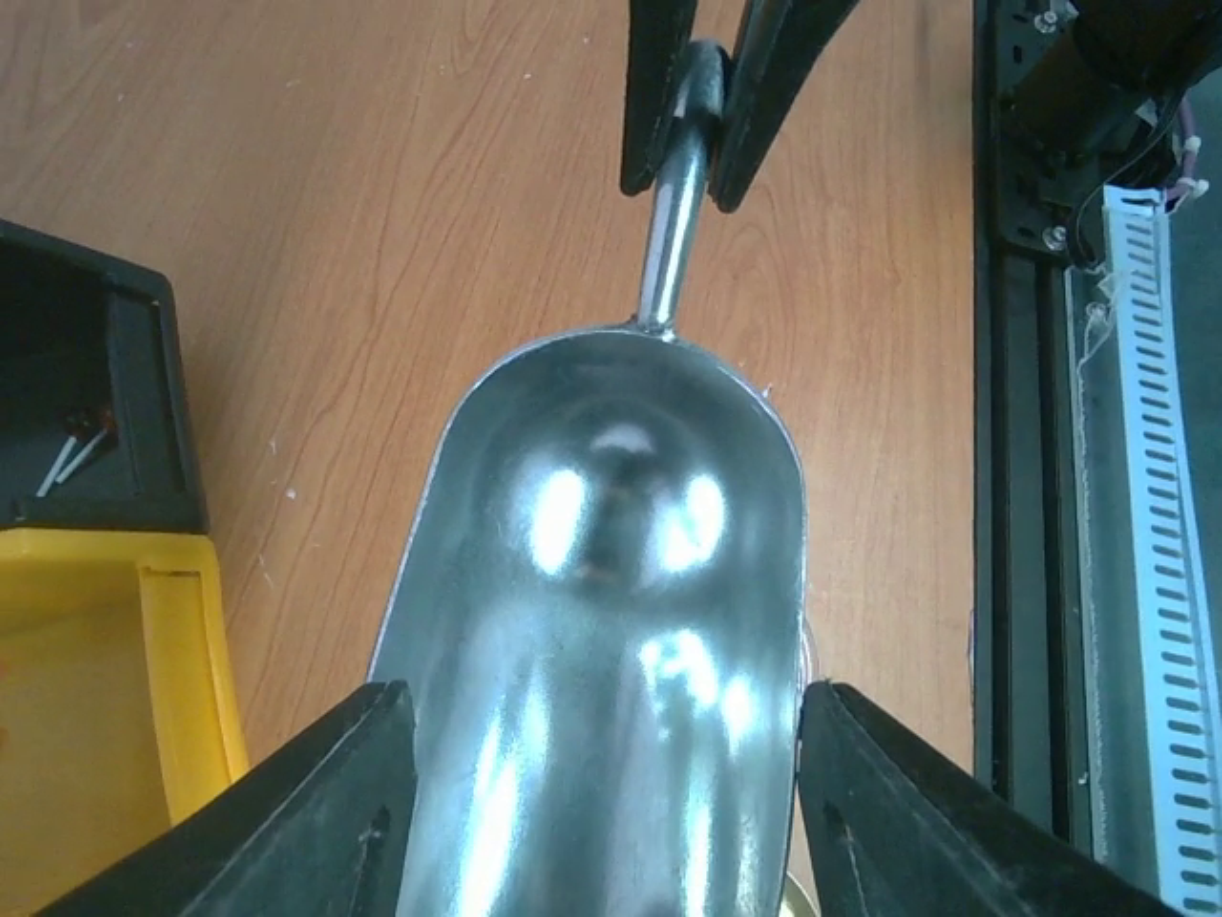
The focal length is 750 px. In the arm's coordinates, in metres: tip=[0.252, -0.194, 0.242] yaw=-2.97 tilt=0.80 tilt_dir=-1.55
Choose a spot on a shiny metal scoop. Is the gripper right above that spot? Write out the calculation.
Shiny metal scoop: pixel (592, 631)
Where the gripper would land: (581, 734)
Gap right in the picture ≈ 0.002 m
Gap up in the picture ≈ 0.017 m
Picture right, in the arm's axes = (cos(yaw), sin(yaw)) = (cos(-2.97), sin(-2.97)) = (-0.985, -0.171)
Picture up, in the arm's axes = (-sin(yaw), cos(yaw)) = (0.171, -0.985)
Move = gap right · picture right + gap up · picture up = 0.002 · (-0.985, -0.171) + 0.017 · (0.171, -0.985) = (0.001, -0.017) m
New position = tip + move = (0.252, -0.194) + (0.001, -0.017) = (0.253, -0.211) m
Distance to move = √(0.001² + (-0.017)²) = 0.017 m
Lined up (within 0.02 m)? 0.017 < 0.02, so yes
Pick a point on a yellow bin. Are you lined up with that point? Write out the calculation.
Yellow bin: pixel (121, 730)
Where the gripper would land: (581, 734)
Gap right in the picture ≈ -0.157 m
Gap up in the picture ≈ 0.001 m
Picture right, in the arm's axes = (cos(yaw), sin(yaw)) = (cos(-2.97), sin(-2.97)) = (-0.985, -0.171)
Picture up, in the arm's axes = (-sin(yaw), cos(yaw)) = (0.171, -0.985)
Move = gap right · picture right + gap up · picture up = -0.157 · (-0.985, -0.171) + 0.001 · (0.171, -0.985) = (0.155, 0.026) m
New position = tip + move = (0.252, -0.194) + (0.155, 0.026) = (0.407, -0.168) m
Distance to move = √(0.155² + 0.026²) = 0.157 m
Lined up (within 0.02 m)? 0.157 ≥ 0.02, so no
